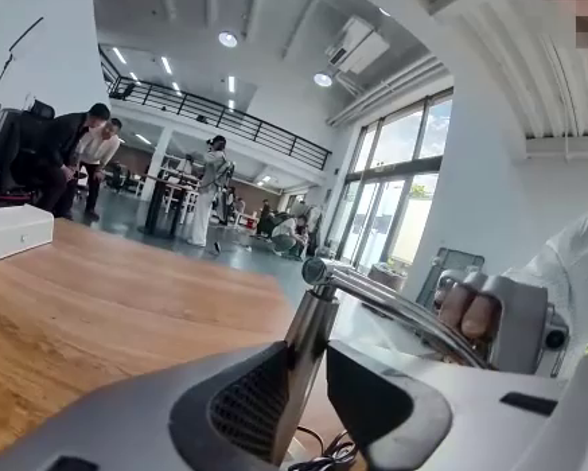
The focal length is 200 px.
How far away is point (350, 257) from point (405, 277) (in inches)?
79.20

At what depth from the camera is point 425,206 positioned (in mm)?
3385

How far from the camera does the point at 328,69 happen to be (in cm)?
529.7

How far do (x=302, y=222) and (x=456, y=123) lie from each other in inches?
174.95

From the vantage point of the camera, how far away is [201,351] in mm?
334

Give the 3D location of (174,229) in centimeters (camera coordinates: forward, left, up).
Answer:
(288.9, 183.0, 10.3)

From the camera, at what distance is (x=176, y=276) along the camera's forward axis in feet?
2.036

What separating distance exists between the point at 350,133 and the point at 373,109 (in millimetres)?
1160

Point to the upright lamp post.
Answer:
(303,343)

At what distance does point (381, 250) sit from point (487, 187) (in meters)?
2.383

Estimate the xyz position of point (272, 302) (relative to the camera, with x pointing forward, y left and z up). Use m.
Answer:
(0.688, 0.077, -0.233)

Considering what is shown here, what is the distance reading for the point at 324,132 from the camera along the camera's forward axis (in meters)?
6.745

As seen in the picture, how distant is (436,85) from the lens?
3268mm

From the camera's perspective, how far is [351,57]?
13.695ft

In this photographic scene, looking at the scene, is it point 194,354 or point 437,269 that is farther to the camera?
point 437,269

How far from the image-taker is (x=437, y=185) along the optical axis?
2802 millimetres

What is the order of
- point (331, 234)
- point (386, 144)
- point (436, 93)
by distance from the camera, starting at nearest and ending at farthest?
point (436, 93), point (386, 144), point (331, 234)

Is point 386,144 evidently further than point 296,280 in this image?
Yes

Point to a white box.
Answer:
(6,230)
